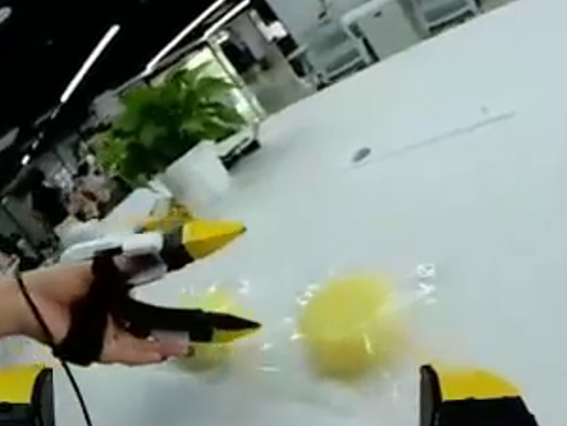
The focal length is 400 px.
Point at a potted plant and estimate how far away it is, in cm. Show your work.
Pixel: (168, 127)
Edge pixels: (157, 177), (196, 71)
Span in pixels = √((196 - 157)² + (177 - 71)²) = 113 px
Actual span ≈ 26.5 cm
Distance = focal length × actual span / span in pixels = 400 × 26.5 / 113 = 93.8 cm
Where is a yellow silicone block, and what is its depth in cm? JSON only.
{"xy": [353, 330], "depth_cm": 25.8}
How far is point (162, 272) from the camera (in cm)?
31.6
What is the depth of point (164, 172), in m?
0.90
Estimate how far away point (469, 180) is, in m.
0.36
